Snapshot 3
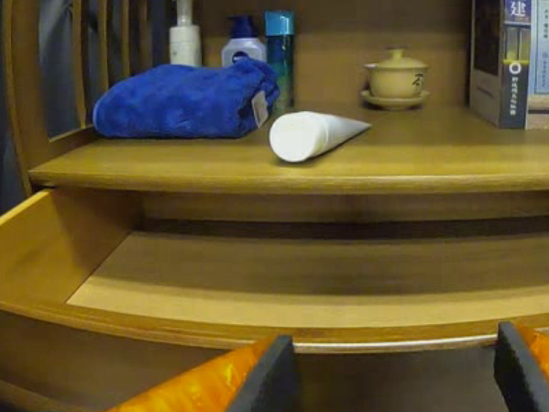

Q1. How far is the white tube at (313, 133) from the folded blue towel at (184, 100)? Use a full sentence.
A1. From the white tube at (313, 133) to the folded blue towel at (184, 100) it is 17.2 centimetres.

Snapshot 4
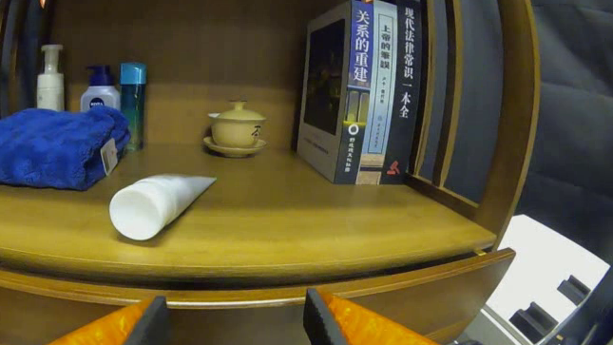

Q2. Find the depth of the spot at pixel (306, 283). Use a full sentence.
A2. The camera's distance to the spot at pixel (306, 283) comes out to 19.8 centimetres.

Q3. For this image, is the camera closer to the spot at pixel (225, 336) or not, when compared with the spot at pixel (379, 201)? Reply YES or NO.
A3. YES

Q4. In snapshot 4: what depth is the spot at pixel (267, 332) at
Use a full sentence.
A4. Along the camera's viewing axis, the spot at pixel (267, 332) is 14.3 centimetres out.

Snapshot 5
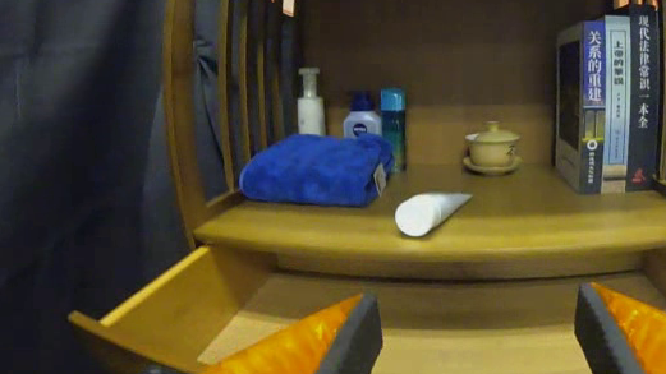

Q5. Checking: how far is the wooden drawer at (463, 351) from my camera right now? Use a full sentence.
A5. From where the picture was taken, the wooden drawer at (463, 351) is about 39.5 centimetres away.

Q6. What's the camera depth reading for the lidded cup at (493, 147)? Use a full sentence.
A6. The lidded cup at (493, 147) appears at a camera distance of 59.5 centimetres.

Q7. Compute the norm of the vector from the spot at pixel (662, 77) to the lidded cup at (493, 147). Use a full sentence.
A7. The spot at pixel (662, 77) and the lidded cup at (493, 147) sit about 28.1 centimetres from each other.

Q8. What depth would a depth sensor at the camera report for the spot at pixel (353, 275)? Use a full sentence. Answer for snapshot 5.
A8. The range from the camera to the spot at pixel (353, 275) is 58.8 centimetres.

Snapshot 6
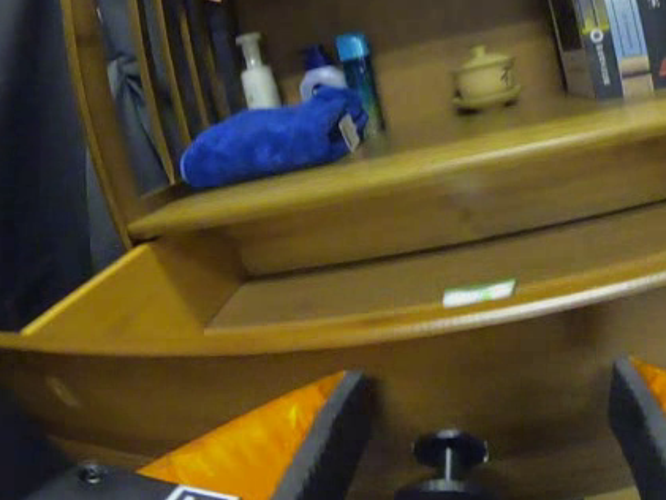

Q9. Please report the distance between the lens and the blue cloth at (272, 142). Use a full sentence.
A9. In this image, the depth of the blue cloth at (272, 142) is roughly 50.5 centimetres.

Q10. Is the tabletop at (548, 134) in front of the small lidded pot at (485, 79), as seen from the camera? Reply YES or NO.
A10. YES

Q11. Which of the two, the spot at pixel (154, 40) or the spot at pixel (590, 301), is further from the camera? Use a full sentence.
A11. Comparing the spot at pixel (154, 40) with the spot at pixel (590, 301), the object at greater depth is the spot at pixel (154, 40).

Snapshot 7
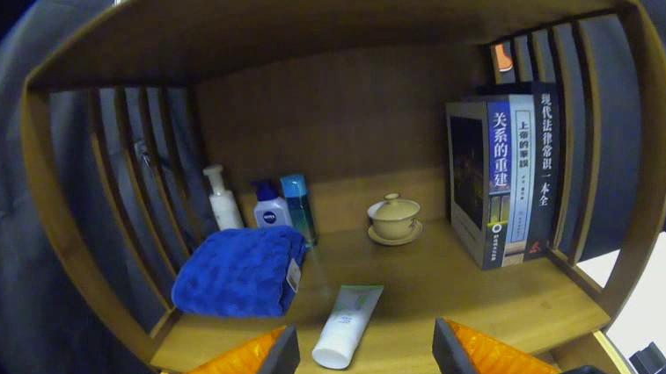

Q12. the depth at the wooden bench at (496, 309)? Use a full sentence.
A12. The camera's distance to the wooden bench at (496, 309) comes out to 26.8 centimetres.

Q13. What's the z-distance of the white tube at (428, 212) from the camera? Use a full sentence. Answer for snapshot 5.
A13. The range from the camera to the white tube at (428, 212) is 39.8 centimetres.

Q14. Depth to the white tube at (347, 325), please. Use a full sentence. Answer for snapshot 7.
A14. Seen from the camera, the white tube at (347, 325) lies at a depth of 25.8 centimetres.

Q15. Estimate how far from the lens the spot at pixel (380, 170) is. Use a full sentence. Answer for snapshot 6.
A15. In camera coordinates, the spot at pixel (380, 170) has a depth of 40.8 centimetres.

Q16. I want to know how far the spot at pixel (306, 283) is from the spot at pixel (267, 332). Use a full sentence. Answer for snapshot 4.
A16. The estimated distance from the spot at pixel (267, 332) to the spot at pixel (306, 283) is 5.9 centimetres.

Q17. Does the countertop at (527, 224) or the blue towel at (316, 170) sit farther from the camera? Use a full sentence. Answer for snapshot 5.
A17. Of the pair the countertop at (527, 224) and the blue towel at (316, 170), the one farther out is the blue towel.

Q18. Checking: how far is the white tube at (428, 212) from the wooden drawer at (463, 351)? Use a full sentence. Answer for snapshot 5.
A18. The distance from the white tube at (428, 212) to the wooden drawer at (463, 351) is 17.6 centimetres.

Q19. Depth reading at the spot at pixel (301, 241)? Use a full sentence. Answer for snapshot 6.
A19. The spot at pixel (301, 241) has a depth from the camera of 57.5 centimetres.

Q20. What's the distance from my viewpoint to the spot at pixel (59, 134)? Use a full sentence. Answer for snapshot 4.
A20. The range from the camera to the spot at pixel (59, 134) is 24.7 centimetres.

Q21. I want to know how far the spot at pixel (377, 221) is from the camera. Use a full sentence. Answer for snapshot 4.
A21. Measured from the camera, the spot at pixel (377, 221) is 27.9 centimetres away.

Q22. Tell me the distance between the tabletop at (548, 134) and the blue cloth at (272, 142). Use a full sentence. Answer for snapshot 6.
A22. The distance of the tabletop at (548, 134) from the blue cloth at (272, 142) is about 26.7 centimetres.

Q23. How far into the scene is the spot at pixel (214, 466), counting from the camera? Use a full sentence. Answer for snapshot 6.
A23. From where the picture was taken, the spot at pixel (214, 466) is about 11.1 centimetres away.

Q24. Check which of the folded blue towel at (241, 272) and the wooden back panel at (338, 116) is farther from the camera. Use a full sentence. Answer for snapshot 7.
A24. Of the folded blue towel at (241, 272) and the wooden back panel at (338, 116), the more distant from the viewpoint is the wooden back panel.

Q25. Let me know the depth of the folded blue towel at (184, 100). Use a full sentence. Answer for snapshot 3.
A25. The folded blue towel at (184, 100) appears at a camera distance of 44.3 centimetres.

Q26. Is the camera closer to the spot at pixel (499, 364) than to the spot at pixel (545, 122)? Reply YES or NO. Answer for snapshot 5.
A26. YES

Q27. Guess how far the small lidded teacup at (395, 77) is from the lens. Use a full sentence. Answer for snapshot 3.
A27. The small lidded teacup at (395, 77) appears at a camera distance of 53.5 centimetres.

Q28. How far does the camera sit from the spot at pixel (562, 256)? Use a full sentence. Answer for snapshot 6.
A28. The estimated depth of the spot at pixel (562, 256) from the camera is 42.3 centimetres.

